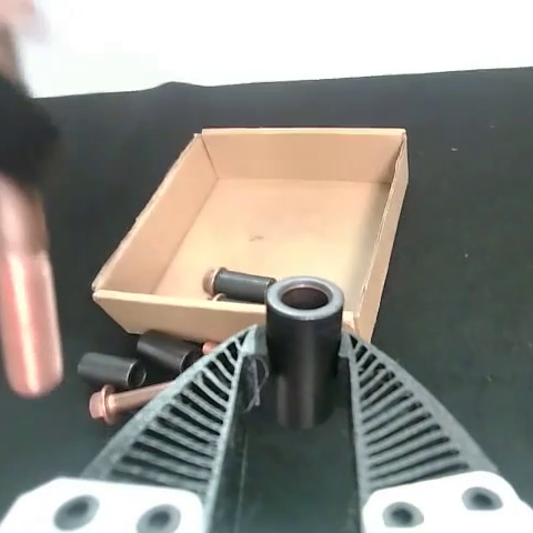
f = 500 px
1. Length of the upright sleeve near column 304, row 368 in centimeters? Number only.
4.2
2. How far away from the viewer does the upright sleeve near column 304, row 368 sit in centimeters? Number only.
12.7
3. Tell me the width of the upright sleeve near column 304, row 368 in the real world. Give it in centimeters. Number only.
1.8
